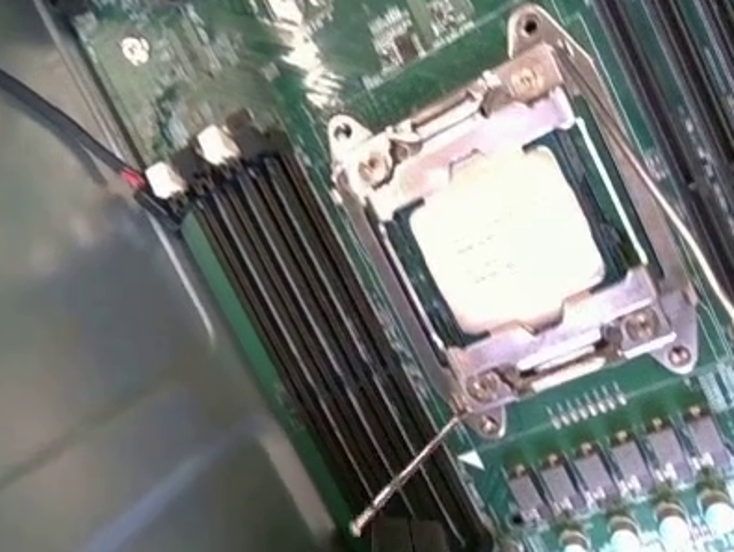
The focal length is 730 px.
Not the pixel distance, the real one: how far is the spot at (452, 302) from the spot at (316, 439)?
0.068 m.

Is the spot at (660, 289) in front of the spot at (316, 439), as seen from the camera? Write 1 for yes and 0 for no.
1

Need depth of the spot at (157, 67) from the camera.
0.226 m.

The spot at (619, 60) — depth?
0.186 m.

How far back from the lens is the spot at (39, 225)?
0.186 m.

